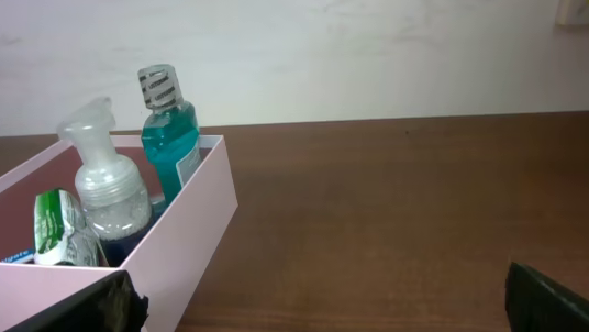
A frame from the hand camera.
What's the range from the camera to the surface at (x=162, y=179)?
33.2 centimeters.
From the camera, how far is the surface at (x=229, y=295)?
31.4 centimeters.
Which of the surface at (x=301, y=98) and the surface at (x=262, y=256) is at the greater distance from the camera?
The surface at (x=301, y=98).
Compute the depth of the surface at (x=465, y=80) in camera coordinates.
56.9 centimeters.
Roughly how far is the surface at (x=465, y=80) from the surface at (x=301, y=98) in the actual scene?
27.1 centimeters.
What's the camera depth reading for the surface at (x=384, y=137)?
54.8 centimeters.
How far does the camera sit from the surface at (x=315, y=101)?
61.3 centimeters.
